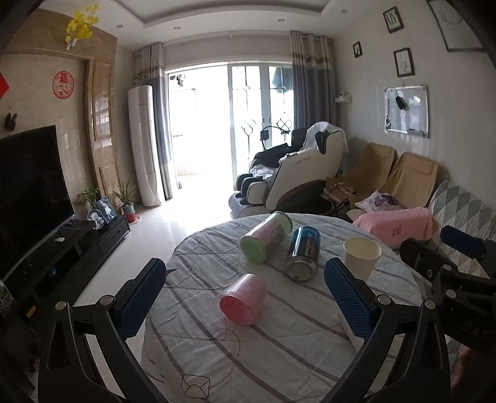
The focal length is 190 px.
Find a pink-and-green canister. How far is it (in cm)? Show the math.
Location: (266, 237)
Edge pixels: (257, 224), (276, 247)
Size in pixels = sqrt((276 - 257)**2 + (247 - 224)**2) = 30 px
True size ~ 6.2 cm
Depth = focal length * true size / size in pixels = 190 * 6.2 / 30 = 39.3 cm
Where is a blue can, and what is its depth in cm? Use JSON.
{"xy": [303, 253], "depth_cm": 32.1}
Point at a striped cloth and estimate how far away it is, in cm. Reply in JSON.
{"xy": [279, 347], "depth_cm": 20.7}
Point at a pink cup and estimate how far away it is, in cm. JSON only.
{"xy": [244, 298], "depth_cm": 23.6}
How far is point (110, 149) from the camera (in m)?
1.787
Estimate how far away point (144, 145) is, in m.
2.220
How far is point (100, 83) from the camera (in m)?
1.342
